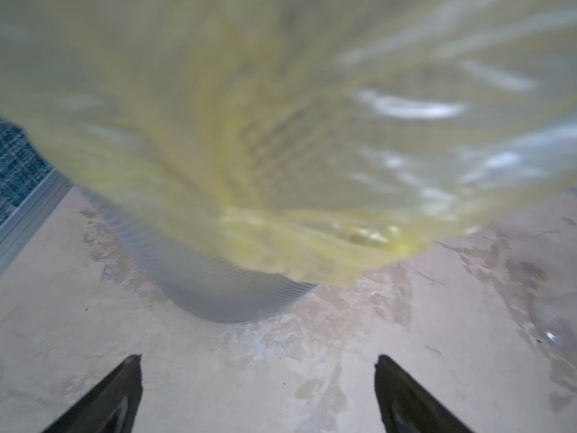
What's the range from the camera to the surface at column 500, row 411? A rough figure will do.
The camera is separated from the surface at column 500, row 411 by 0.26 m.
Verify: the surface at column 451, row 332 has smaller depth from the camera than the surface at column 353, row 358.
no
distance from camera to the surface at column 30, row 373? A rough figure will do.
The distance from the camera to the surface at column 30, row 373 is 0.17 m.
